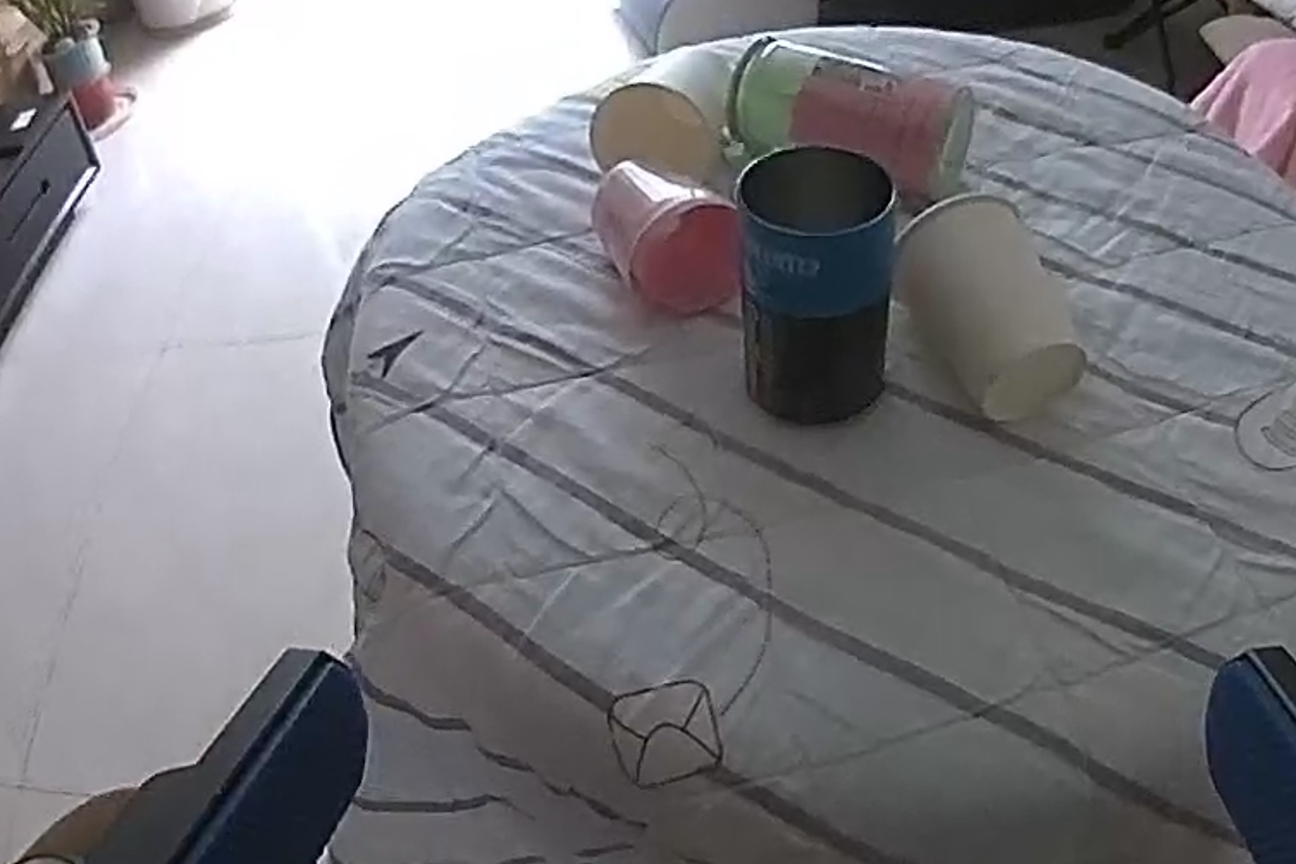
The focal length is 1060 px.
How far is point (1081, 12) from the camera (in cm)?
226.5
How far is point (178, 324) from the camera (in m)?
1.589
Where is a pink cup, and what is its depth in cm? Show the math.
Pixel: (673, 238)
Edges: (643, 299), (689, 184)
Span in the image = sqrt((689 - 643)**2 + (299 - 184)**2) = 124 px
Physical span ~ 6.0 cm
Distance from the camera = focal length * physical span / span in the image = 1060 * 6.0 / 124 = 51.3 cm
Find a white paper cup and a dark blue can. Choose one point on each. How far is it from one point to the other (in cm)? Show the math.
White paper cup: at (988, 307), depth ~ 46.0 cm
Dark blue can: at (854, 238), depth ~ 40.7 cm
Gap across the image ~ 6.7 cm
Depth gap = 46.0 - 40.7 = 5.3 cm
Straight-line distance = sqrt(gap across the image**2 + depth gap**2) = sqrt(6.7**2 + 5.3**2) = 8.5 cm
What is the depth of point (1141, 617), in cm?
39.7
